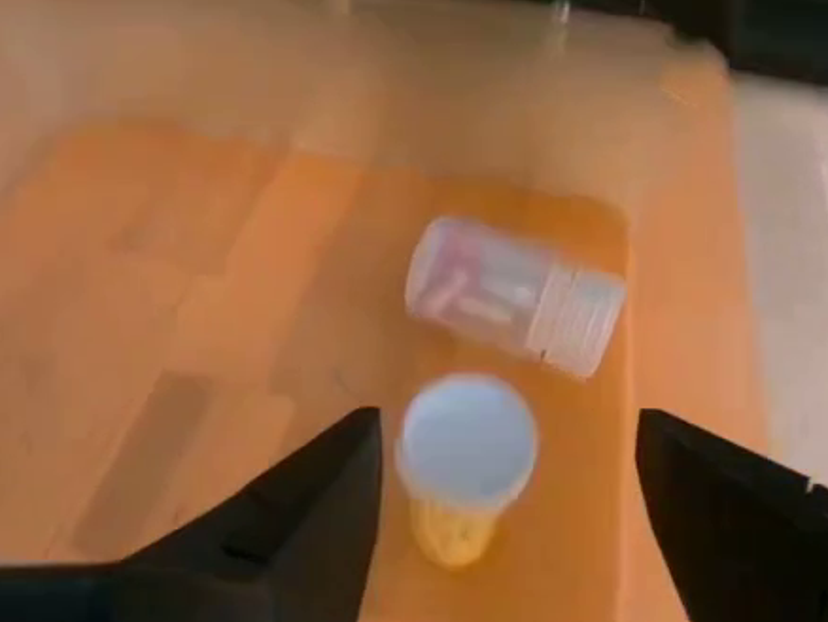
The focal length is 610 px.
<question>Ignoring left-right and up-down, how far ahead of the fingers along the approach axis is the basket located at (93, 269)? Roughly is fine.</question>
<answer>0.11 metres</answer>
